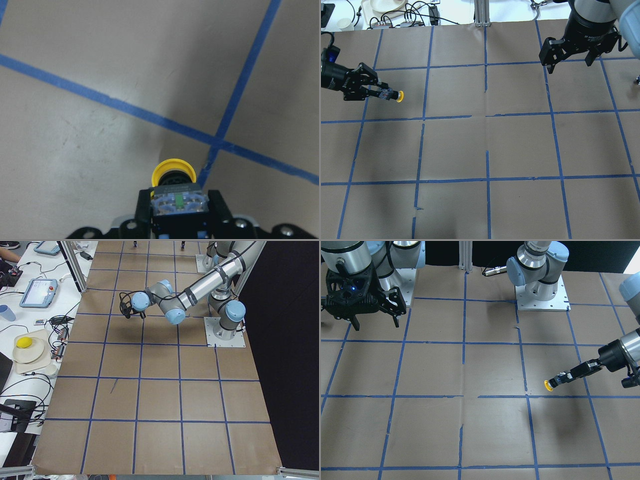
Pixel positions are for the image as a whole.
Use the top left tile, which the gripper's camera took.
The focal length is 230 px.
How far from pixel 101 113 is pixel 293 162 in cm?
22.3

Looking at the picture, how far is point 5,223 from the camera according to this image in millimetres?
247

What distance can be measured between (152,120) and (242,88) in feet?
0.357

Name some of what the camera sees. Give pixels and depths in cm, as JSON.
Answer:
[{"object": "cap", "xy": [174, 168], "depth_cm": 19.5}]

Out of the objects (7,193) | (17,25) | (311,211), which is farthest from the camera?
(311,211)

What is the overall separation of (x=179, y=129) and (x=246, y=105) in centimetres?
7.9

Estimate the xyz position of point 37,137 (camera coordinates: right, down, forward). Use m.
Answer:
(-0.129, 0.018, 0.242)

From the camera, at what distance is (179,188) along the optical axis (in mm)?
158

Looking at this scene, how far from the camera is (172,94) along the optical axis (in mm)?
276

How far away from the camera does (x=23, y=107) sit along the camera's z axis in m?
0.230

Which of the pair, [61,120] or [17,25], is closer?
[17,25]

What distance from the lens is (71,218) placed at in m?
0.278

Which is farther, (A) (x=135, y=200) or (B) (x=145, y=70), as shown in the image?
(A) (x=135, y=200)

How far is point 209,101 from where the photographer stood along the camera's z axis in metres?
0.262

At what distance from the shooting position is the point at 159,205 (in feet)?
0.471

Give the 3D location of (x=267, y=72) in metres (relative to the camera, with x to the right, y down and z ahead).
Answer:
(0.117, -0.053, 0.252)

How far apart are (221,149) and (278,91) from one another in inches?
3.50

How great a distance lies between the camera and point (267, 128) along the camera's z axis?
25.4 cm
